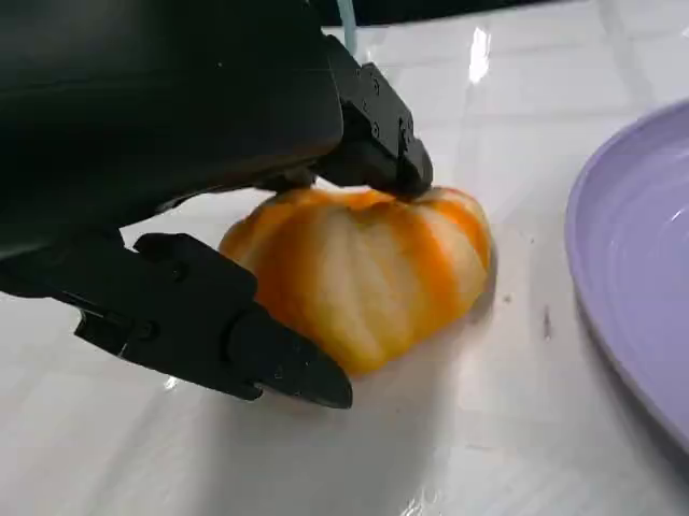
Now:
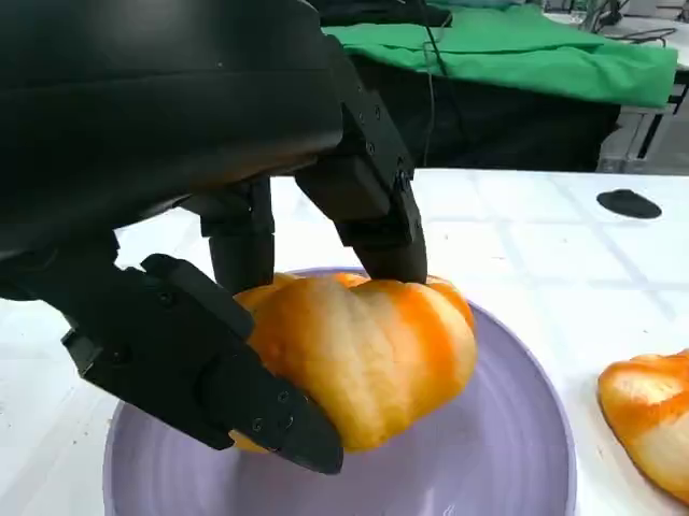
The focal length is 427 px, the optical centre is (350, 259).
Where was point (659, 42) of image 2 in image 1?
out of view
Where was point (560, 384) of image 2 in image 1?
out of view
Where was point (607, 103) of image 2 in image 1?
out of view
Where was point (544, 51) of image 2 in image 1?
out of view
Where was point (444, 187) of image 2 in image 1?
out of view
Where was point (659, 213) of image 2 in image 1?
out of view
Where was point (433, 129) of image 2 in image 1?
out of view
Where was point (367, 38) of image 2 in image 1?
out of view
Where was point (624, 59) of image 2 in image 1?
out of view
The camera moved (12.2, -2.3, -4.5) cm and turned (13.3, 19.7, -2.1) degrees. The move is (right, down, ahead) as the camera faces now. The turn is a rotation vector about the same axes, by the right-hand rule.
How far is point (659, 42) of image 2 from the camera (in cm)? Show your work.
Same point in image 1: out of view, so can't triangulate
Estimated depth ≈ 86.7 cm
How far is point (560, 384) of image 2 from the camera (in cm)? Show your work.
Same point in image 1: out of view, so can't triangulate
Estimated depth ≈ 23.2 cm
